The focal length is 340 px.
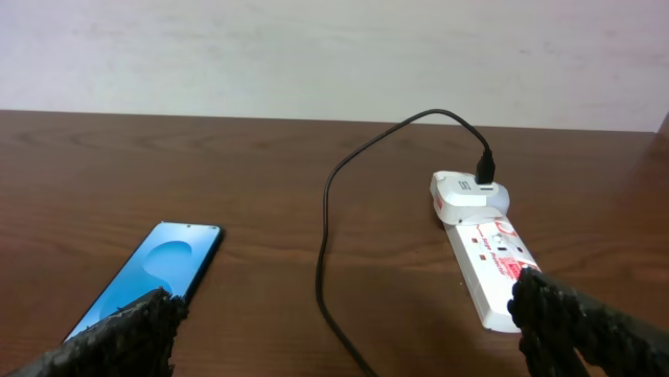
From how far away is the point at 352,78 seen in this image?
554 millimetres

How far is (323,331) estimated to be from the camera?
0.269 m

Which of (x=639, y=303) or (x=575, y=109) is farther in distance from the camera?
(x=575, y=109)

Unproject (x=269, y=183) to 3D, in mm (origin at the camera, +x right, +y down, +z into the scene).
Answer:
(-81, -4, 441)

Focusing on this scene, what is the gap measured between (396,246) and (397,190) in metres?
0.104

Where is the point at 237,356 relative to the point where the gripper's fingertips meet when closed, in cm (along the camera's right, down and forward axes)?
(-6.9, 9.1, 15.6)

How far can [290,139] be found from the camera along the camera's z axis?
544 millimetres

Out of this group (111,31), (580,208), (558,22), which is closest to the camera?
(580,208)

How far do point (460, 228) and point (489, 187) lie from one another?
0.051 meters

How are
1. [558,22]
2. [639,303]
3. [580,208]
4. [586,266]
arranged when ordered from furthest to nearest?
[558,22]
[580,208]
[586,266]
[639,303]

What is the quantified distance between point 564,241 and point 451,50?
31.8cm

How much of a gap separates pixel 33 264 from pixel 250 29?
1.330 ft

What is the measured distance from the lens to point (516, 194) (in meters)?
0.436

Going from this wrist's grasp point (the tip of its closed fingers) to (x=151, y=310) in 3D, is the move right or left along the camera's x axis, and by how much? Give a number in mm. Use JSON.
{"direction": "left", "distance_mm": 45}

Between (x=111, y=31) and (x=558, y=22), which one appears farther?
(x=111, y=31)

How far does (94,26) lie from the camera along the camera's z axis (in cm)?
53.3

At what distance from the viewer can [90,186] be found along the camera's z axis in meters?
0.426

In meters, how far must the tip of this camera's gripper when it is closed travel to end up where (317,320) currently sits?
0.198

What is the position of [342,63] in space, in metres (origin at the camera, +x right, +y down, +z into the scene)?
(0.017, -0.197, 0.541)

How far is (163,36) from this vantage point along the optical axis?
0.534m

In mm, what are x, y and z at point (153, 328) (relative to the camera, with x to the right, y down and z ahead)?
(-45, 35, 84)

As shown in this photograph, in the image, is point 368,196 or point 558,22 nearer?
point 368,196

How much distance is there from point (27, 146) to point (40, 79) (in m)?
0.158

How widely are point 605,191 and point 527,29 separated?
0.254m

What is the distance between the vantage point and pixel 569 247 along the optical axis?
355mm

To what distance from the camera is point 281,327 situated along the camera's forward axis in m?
0.272

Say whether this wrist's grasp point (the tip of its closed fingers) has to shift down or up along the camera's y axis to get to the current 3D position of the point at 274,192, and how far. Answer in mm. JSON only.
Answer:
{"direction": "up", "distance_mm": 29}
